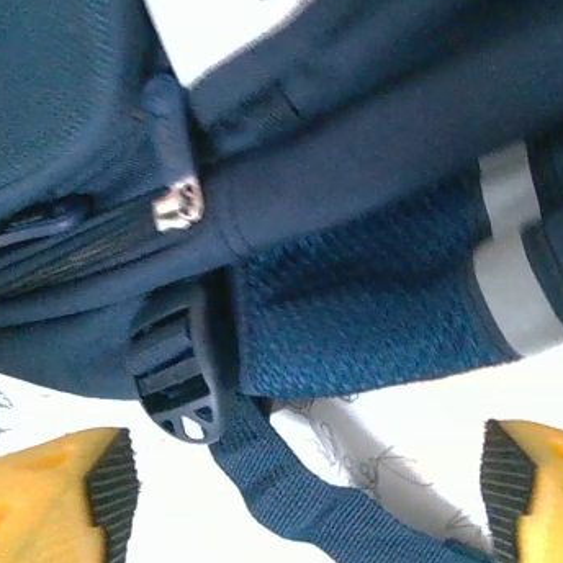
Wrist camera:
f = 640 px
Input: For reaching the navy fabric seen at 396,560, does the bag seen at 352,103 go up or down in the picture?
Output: Down.
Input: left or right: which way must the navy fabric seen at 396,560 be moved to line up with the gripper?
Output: Left.
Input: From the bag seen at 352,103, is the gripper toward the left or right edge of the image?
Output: Left.
